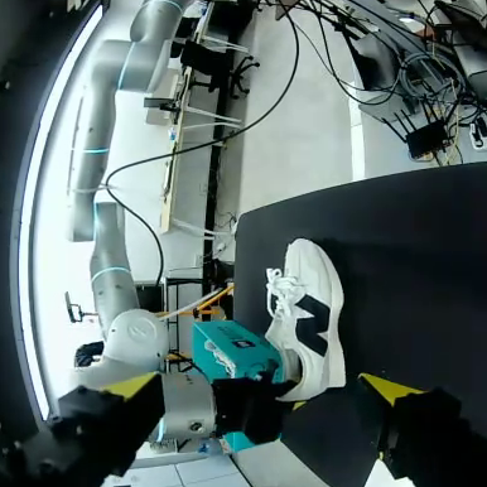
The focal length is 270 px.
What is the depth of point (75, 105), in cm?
231.0
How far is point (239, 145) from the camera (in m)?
2.86
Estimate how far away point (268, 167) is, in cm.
228.6
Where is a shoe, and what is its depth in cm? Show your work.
Location: (307, 292)
Endpoints: (304, 240), (306, 399)
Span in pixels = √((306 − 304)² + (399 − 240)²) = 159 px
Physical span ≈ 28.8 cm
Depth = focal length × physical span / span in pixels = 270 × 28.8 / 159 = 48.9 cm
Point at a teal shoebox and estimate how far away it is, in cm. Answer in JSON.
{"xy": [228, 351], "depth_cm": 68.7}
